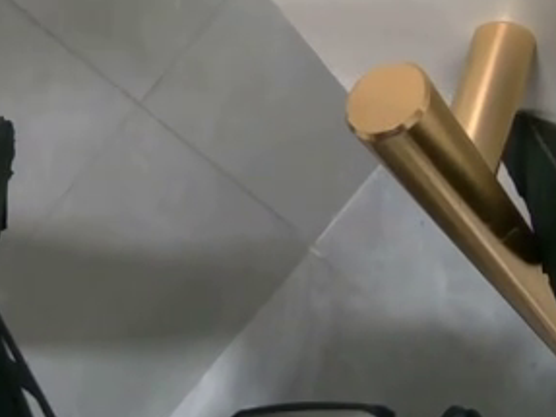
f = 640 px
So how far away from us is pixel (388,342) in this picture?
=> 0.850 meters.
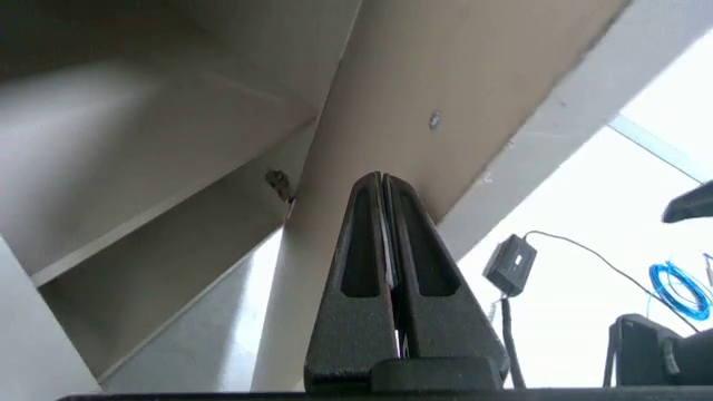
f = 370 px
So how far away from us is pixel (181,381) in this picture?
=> 0.620 meters.
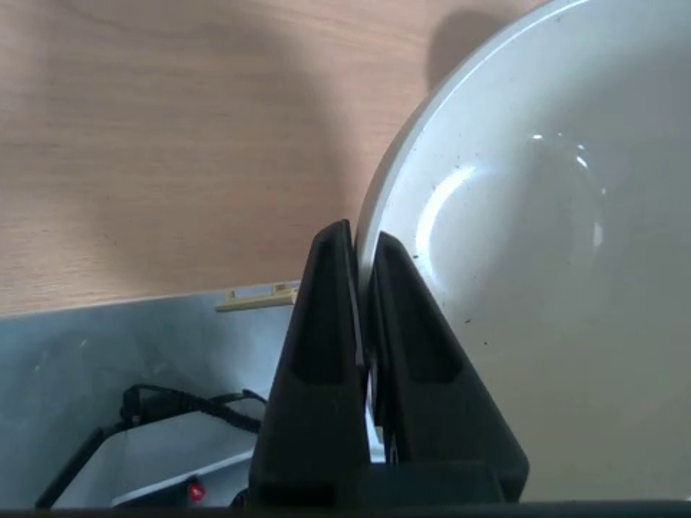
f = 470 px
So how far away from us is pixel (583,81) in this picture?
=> 0.136 meters.
